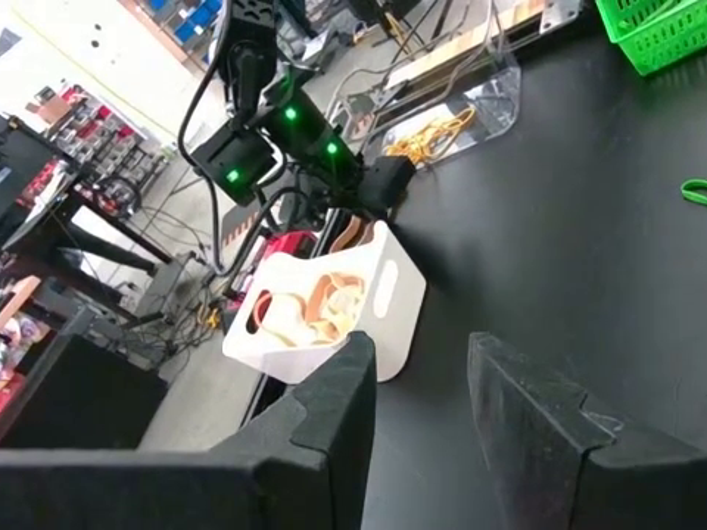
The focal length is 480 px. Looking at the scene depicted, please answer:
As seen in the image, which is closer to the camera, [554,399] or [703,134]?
[554,399]

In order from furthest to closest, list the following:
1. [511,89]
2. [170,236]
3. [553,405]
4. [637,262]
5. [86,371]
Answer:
[170,236]
[86,371]
[511,89]
[637,262]
[553,405]

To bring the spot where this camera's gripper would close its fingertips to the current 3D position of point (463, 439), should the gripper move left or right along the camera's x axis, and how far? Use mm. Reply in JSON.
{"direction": "right", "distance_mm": 67}

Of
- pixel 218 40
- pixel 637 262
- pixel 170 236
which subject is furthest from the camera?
pixel 170 236

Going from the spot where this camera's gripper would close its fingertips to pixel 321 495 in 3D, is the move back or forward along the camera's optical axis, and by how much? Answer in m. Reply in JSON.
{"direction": "back", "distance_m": 0.052}

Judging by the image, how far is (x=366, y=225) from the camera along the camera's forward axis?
2.103 feet

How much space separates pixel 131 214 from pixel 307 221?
10.915ft

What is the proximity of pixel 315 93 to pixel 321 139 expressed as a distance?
3953 mm

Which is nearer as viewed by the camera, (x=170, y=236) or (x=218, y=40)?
(x=218, y=40)

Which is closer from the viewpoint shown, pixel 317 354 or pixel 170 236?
pixel 317 354

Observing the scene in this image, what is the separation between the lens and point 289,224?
1.692 feet

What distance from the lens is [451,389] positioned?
0.389 metres

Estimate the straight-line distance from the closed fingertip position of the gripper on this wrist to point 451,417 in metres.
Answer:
0.290

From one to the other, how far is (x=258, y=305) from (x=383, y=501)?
0.878 feet

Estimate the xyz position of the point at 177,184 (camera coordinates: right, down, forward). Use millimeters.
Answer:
(-1850, -847, 5145)

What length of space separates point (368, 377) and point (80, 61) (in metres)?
6.108

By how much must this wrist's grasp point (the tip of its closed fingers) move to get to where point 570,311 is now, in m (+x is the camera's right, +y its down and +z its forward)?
(0.152, 0.016, 0.250)

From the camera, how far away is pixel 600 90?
1.614 feet

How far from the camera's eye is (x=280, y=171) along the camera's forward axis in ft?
1.672

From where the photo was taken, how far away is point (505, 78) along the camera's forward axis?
0.618 meters

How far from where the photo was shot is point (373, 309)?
41.2cm

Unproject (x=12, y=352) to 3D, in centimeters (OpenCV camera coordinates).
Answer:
(-197.2, 50.9, 284.7)

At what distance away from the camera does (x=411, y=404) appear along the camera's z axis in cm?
40.8

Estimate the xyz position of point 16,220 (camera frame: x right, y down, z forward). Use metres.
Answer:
(-1.918, -0.256, 2.813)

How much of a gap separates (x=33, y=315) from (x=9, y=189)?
714 mm

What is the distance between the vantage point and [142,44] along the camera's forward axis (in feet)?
17.784

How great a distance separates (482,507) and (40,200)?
10.293 feet
